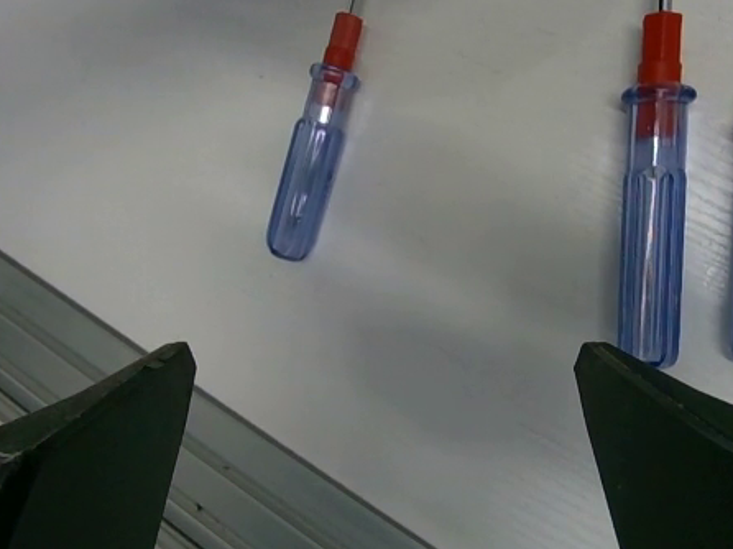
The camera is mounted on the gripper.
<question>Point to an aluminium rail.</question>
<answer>(102, 334)</answer>
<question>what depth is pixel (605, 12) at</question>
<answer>22.7 cm</answer>
